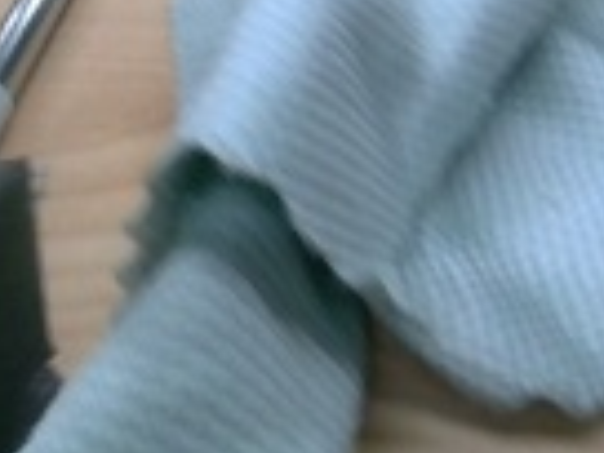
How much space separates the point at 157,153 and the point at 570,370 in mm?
90

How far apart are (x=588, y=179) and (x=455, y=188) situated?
24 mm

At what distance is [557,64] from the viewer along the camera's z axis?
0.590 feet

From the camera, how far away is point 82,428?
13.0 centimetres

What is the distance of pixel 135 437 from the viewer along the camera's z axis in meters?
0.129

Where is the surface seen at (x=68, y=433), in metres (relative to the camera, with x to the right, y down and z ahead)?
(-0.030, 0.027, 0.131)

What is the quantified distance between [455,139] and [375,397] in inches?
1.80

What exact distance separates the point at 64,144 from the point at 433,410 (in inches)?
3.75

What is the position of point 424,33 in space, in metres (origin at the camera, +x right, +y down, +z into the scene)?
(0.021, -0.033, 0.162)

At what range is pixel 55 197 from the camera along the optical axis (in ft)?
0.613

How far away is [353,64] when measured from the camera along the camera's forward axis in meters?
0.149

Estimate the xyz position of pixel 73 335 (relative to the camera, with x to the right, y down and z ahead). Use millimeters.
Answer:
(-38, 18, 164)

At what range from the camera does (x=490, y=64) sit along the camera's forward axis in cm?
16.4

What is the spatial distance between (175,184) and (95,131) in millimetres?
61

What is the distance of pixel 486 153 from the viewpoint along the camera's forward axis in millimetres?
177

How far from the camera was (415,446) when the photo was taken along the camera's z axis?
0.143 meters

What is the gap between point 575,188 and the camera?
0.171 metres
